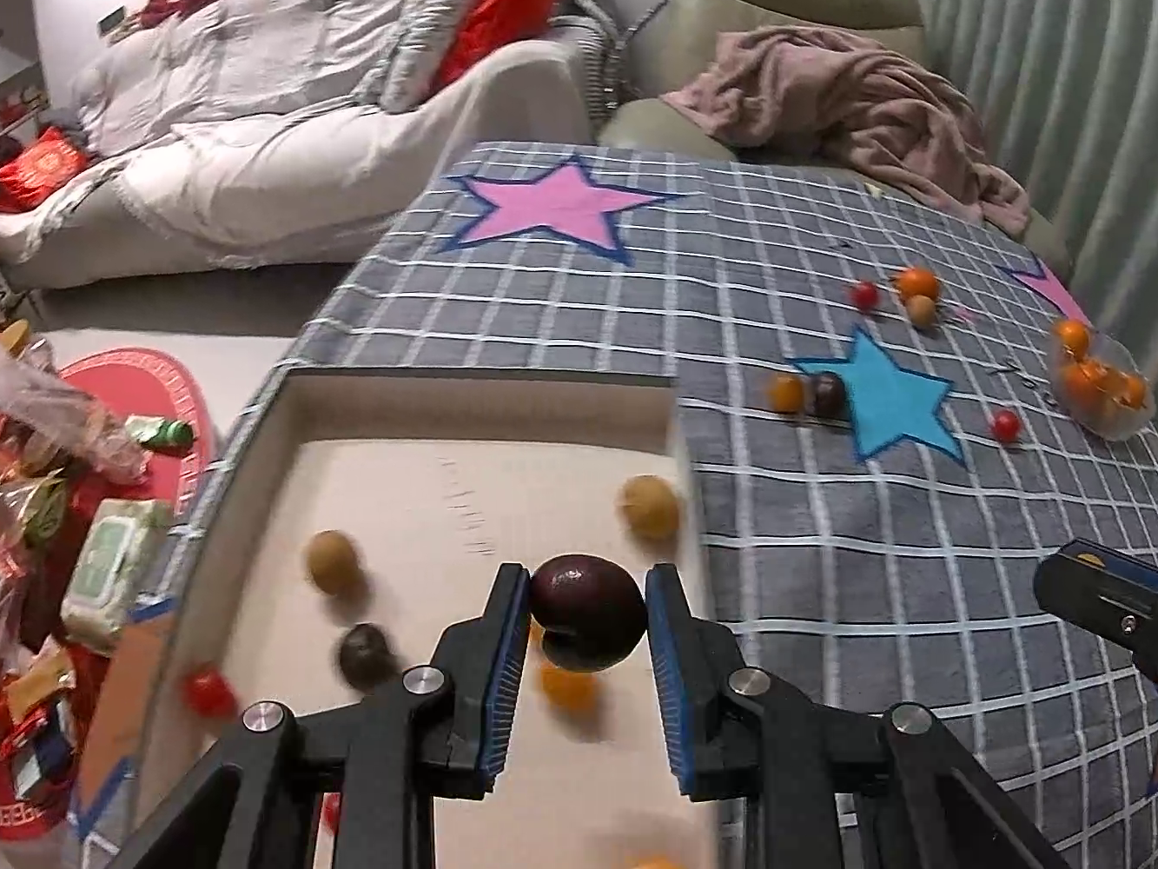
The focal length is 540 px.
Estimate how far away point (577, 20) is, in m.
1.12
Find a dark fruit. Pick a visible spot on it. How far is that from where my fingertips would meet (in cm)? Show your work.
Where the fingertips would meet: pixel (588, 581), depth ≈ 13.1 cm
Dark fruit: pixel (590, 606), depth ≈ 11.4 cm
Ahead = object depth − fingertip depth = 11.4 − 13.1 = -1.7 cm
Right of the fingertips ≈ 0.0 cm
Down from the fingertips ≈ 0.1 cm
Straight-line distance = √(ahead² + right² + down²) = √((-1.7)² + 0.0² + 0.1²) = 1.7 cm
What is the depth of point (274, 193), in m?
0.95
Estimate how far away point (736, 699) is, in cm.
7.5
